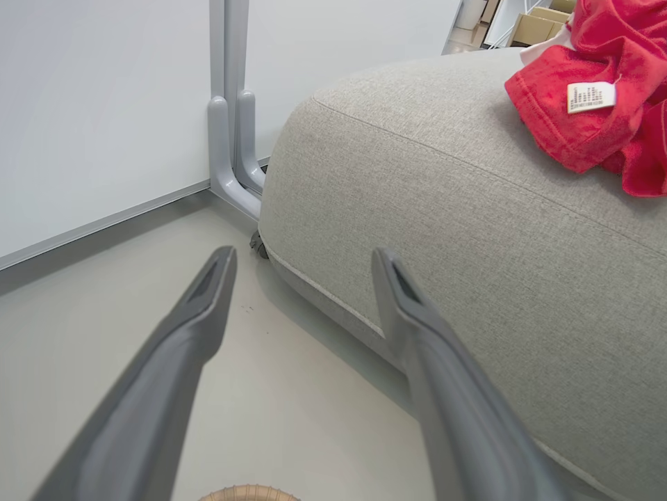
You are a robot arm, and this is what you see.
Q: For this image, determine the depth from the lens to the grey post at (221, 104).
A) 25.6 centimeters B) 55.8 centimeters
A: B) 55.8 centimeters
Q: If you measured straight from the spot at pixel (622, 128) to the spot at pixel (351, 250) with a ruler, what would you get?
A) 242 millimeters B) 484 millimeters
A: A) 242 millimeters
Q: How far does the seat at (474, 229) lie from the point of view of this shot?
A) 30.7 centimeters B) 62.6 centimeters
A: A) 30.7 centimeters
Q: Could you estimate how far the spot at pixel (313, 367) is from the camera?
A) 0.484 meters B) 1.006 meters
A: A) 0.484 meters
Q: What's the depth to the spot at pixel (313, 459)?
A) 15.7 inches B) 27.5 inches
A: A) 15.7 inches
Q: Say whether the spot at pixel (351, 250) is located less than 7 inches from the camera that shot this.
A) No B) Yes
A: A) No
